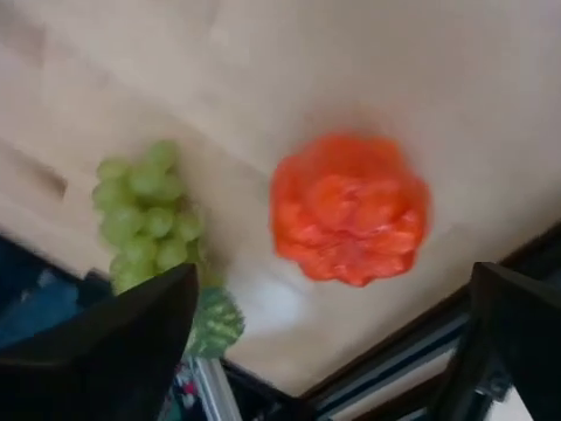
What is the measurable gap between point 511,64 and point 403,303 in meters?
0.15

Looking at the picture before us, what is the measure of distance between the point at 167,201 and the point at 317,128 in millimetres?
90

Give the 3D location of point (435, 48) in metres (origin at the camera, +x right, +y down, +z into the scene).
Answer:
(0.066, -0.069, 0.158)

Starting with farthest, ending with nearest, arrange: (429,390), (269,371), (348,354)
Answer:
(269,371) → (348,354) → (429,390)

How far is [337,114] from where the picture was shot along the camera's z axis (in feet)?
0.61

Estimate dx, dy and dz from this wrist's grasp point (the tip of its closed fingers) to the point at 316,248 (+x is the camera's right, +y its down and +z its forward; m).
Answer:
(0.000, -0.003, 0.054)

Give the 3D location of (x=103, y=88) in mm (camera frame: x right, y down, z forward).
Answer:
(-98, -67, 212)

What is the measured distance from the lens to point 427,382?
257 millimetres

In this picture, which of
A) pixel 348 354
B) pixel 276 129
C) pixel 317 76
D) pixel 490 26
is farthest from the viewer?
pixel 348 354

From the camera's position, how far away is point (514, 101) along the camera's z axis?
0.16 metres

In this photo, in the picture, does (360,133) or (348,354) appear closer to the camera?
(360,133)

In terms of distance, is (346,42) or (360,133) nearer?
(346,42)

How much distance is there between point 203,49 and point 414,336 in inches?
8.27

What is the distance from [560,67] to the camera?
0.488 ft

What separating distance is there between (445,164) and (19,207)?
29.8 centimetres

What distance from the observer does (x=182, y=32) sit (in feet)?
0.60

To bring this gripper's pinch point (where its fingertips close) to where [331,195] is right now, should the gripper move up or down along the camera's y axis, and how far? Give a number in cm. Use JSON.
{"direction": "up", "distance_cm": 2.5}

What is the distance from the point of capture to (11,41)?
0.21 m

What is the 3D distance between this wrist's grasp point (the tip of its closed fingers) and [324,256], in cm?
5.5

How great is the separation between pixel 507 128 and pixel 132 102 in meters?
0.19

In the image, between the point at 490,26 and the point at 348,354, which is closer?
the point at 490,26

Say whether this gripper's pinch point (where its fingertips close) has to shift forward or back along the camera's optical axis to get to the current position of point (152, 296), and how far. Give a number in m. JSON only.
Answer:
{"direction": "back", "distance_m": 0.026}

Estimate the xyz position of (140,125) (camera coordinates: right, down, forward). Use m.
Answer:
(-0.080, -0.048, 0.219)

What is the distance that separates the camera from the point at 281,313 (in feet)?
0.92

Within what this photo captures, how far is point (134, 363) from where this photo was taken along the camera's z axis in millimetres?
75

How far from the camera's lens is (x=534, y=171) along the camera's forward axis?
174mm

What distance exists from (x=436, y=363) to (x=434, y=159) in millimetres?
139
